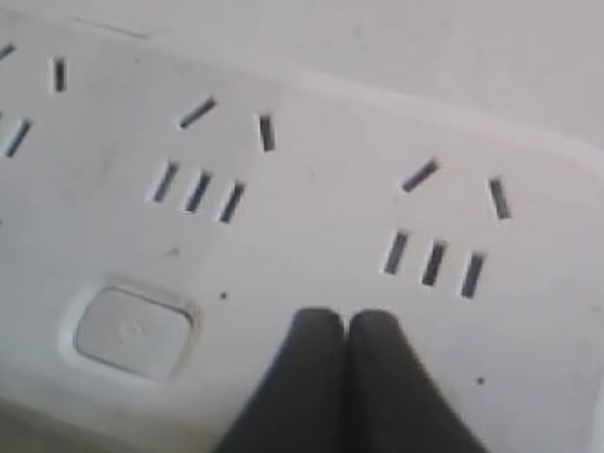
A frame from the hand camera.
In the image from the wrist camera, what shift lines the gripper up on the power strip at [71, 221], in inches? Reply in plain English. Lining up the fingers on the power strip means moving them 1.6 in to the left and 0.6 in up.
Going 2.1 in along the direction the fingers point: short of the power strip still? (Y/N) N
